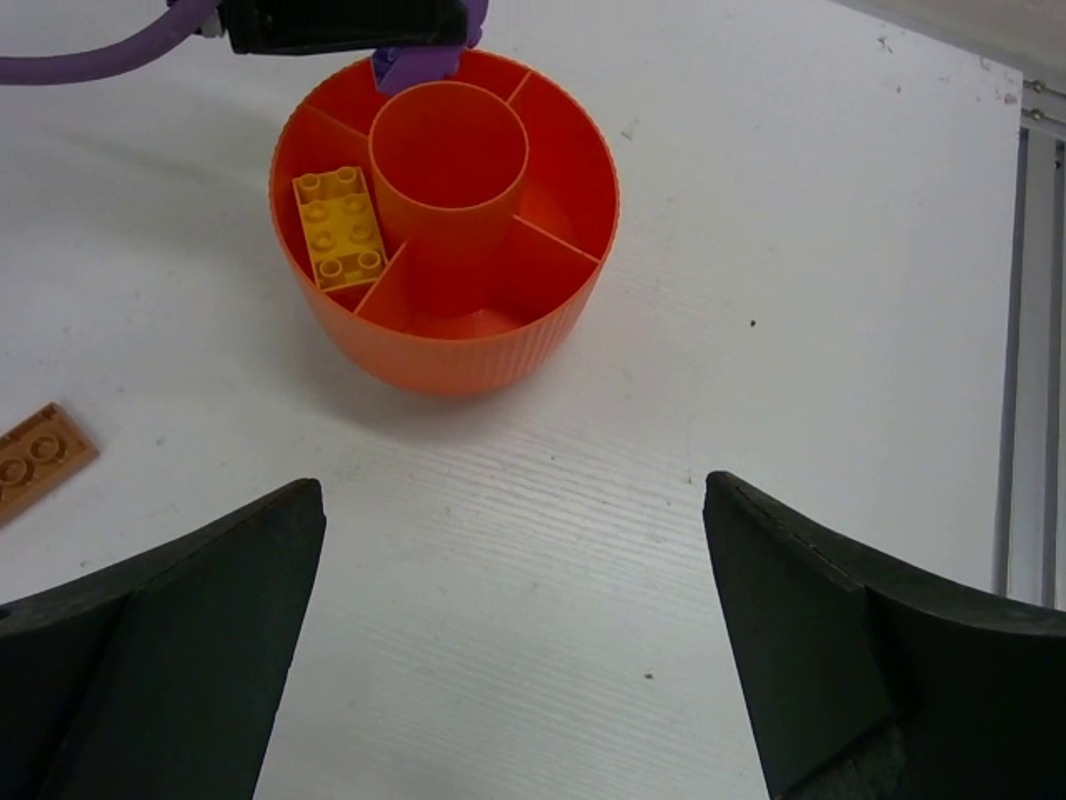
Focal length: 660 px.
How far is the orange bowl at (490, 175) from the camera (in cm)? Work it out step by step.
Physical size ≈ 14.3 cm
Edge pixels: (278, 238), (618, 211)
Size in the image = √((618 − 278)² + (238 − 211)²) = 341 px
Depth = focal length × physical size / size in the image = 660 × 14.3 / 341 = 27.7 cm
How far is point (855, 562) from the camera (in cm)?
9.1
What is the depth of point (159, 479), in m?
0.32
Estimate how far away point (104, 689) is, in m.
0.07
